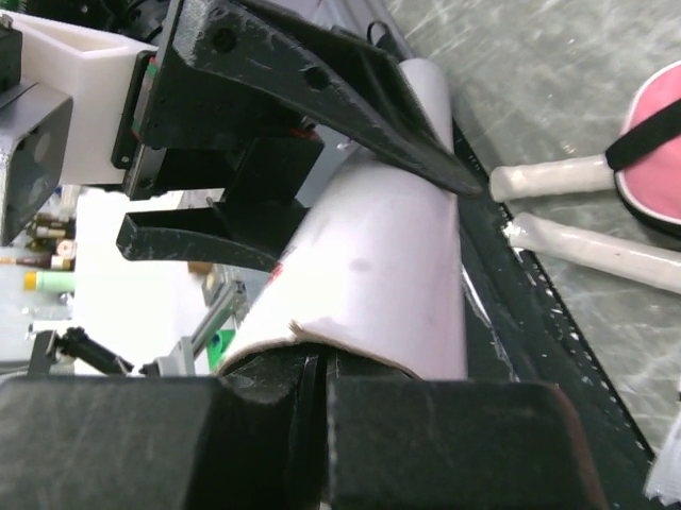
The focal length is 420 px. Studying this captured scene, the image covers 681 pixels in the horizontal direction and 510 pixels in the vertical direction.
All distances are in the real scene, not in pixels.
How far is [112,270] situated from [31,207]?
256.7 centimetres

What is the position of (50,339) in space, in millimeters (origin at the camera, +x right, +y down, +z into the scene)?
(-692, 200, 958)

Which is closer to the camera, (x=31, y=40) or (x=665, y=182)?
(x=31, y=40)

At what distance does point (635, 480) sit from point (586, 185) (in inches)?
8.09

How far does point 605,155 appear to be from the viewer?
267 millimetres

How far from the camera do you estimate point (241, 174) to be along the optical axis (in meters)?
0.20

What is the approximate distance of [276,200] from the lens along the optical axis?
22.7 cm

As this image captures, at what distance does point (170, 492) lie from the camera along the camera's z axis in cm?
2.8

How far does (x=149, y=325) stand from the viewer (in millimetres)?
2360

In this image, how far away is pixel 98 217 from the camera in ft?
8.07

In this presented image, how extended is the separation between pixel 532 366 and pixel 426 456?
0.35 metres

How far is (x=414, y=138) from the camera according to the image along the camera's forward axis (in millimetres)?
169

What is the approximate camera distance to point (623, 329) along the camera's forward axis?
0.29m

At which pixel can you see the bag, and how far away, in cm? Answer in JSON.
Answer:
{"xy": [660, 149], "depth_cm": 24.4}

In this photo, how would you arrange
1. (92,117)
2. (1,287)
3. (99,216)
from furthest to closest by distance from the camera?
(99,216) → (1,287) → (92,117)

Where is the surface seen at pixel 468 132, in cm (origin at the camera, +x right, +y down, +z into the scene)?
(11.9, -12.0, 41.4)

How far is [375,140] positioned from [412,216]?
38 mm

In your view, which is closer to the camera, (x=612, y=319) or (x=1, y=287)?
(x=612, y=319)
